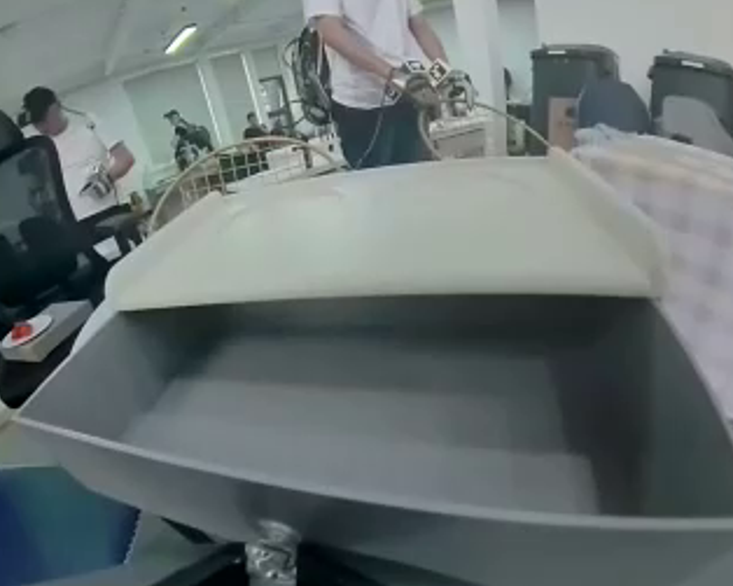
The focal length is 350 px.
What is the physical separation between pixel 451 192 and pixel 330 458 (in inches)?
5.38

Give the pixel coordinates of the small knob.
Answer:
(271, 549)

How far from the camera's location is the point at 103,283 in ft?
3.318

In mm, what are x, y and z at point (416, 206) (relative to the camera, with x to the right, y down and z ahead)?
(24, -40, 171)

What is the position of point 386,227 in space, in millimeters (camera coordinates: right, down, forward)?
(9, -28, 157)

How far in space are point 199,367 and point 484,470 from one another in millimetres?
145

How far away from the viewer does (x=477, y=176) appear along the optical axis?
19.9 centimetres

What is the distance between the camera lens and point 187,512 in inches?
3.84

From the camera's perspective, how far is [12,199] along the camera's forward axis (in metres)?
0.819

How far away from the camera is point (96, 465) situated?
0.095 metres

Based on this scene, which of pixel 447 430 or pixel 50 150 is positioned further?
pixel 50 150

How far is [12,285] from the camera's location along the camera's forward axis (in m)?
0.816

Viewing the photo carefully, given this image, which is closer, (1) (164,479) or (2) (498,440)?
(1) (164,479)

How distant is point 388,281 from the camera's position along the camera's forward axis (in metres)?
0.130

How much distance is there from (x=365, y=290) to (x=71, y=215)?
1322mm

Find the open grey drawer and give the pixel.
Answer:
(423, 419)

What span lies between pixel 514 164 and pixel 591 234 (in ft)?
0.321

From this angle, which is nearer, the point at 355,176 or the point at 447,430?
the point at 447,430

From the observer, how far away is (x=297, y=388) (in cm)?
15.1
